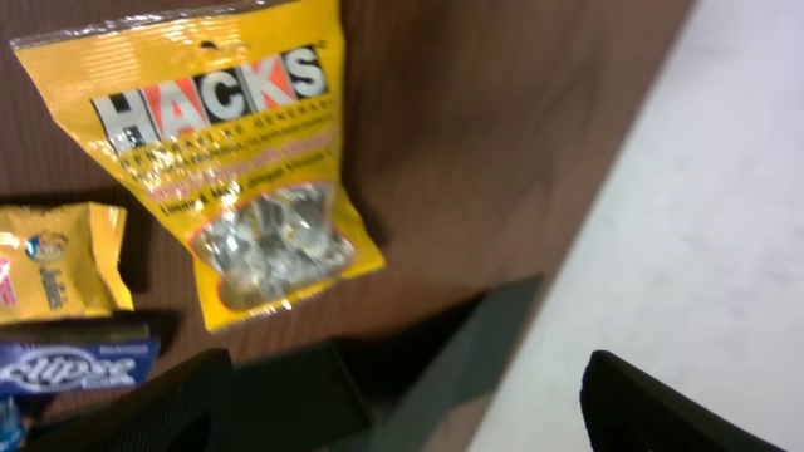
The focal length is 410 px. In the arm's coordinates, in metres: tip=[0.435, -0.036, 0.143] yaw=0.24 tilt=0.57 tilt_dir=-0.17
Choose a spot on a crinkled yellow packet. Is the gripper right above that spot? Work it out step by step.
Crinkled yellow packet: pixel (63, 240)
Spot straight below the gripper: (260, 150)
Error right in the picture ~ -0.086 m
Error up in the picture ~ -0.027 m
Picture right, in the arm's axes = (cos(yaw), sin(yaw)) = (cos(0.24), sin(0.24)) = (0.971, 0.238)
Picture up, in the arm's axes = (-sin(yaw), cos(yaw)) = (-0.238, 0.971)
Move = error right * picture right + error up * picture up = -0.086 * (0.971, 0.238) + (-0.027) * (-0.238, 0.971) = (-0.077, -0.047) m
Target = tip + move = (0.435, -0.036) + (-0.077, -0.047) = (0.358, -0.083) m
Length of the move = sqrt((-0.077)**2 + (-0.047)**2) = 0.090 m
Lined up (within 0.02 m)? 0.090 >= 0.02, so no
